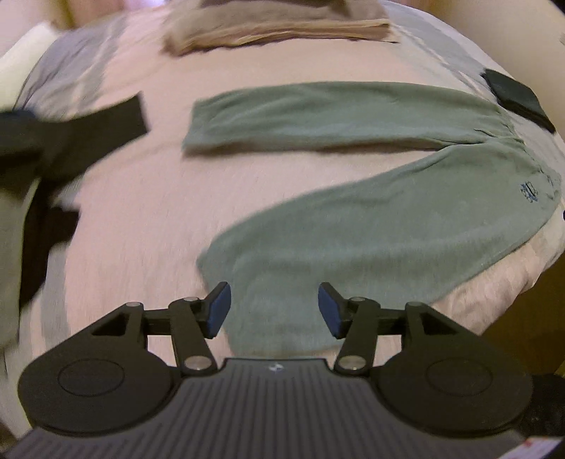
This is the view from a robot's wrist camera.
Pixel x=186, y=413 or pixel x=438, y=301: which one is nearer the camera? Tell me briefly. Of pixel x=438, y=301 and pixel x=186, y=413, the one nearer the lens is pixel x=186, y=413.
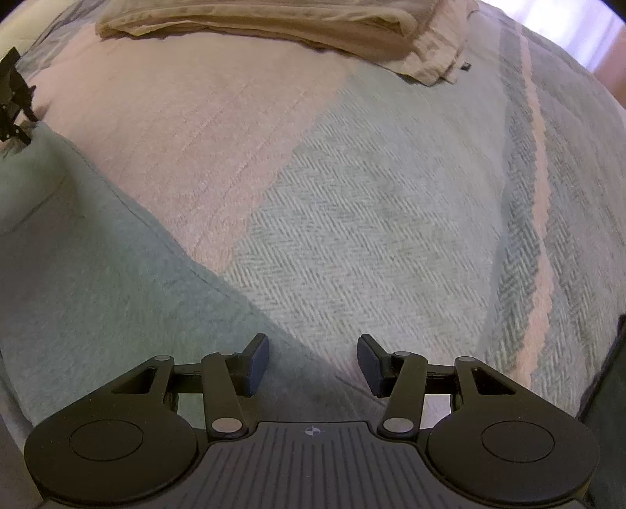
Pixel x=448, y=143 or pixel x=496, y=256: which one is nearer the camera? Tell me briefly. Of pixel x=496, y=256 and pixel x=448, y=143, the one nearer the lens is pixel x=496, y=256.
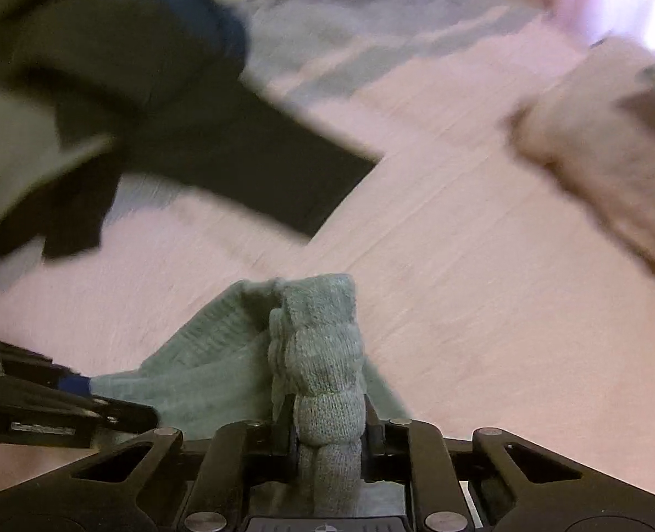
Pixel x=157, y=202 or pixel x=382, y=68: which one is nearer the camera? Tell me briefly. Of pixel x=382, y=68 and pixel x=157, y=202, the one nearer the lens is pixel x=157, y=202.
